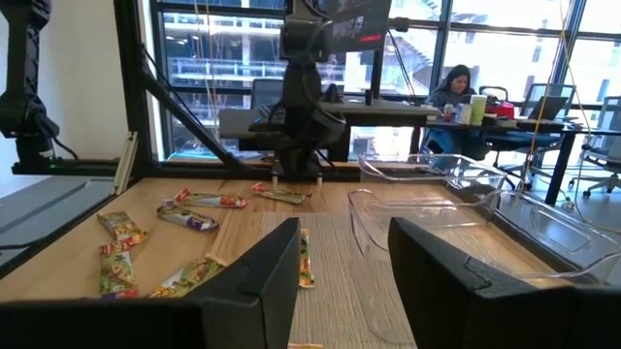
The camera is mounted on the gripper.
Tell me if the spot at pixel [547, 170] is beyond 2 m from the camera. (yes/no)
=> yes
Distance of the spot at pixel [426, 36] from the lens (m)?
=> 3.4 m
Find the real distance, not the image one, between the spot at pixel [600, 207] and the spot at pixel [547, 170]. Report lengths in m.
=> 0.5 m
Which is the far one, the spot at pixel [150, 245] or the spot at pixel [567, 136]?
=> the spot at pixel [567, 136]
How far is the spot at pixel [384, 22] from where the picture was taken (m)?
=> 1.1 m
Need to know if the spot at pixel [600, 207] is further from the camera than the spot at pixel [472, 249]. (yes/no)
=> yes
